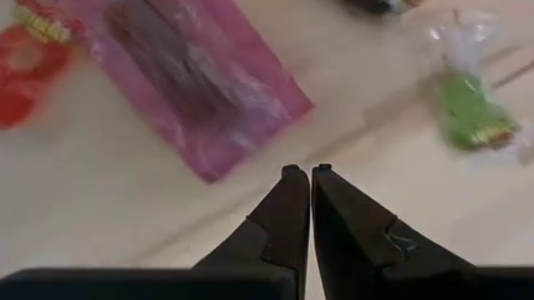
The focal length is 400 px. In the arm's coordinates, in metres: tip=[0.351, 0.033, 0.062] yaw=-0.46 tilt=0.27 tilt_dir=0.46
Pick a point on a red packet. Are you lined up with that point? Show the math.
Red packet: pixel (172, 40)
Spot straight below the gripper: (270, 136)
Offset right in the picture ≈ -0.041 m
Offset up in the picture ≈ 0.042 m
Picture right, in the arm's axes = (cos(yaw), sin(yaw)) = (cos(-0.46), sin(-0.46)) = (0.896, -0.444)
Picture up, in the arm's axes = (-sin(yaw), cos(yaw)) = (0.444, 0.896)
Move = offset right × picture right + offset up × picture up = -0.041 × (0.896, -0.444) + 0.042 × (0.444, 0.896) = (-0.018, 0.056) m
Target = tip + move = (0.351, 0.033) + (-0.018, 0.056) = (0.333, 0.089) m
Distance to move = √((-0.018)² + 0.056²) = 0.059 m
Lined up (within 0.02 m)? 0.059 ≥ 0.02, so no
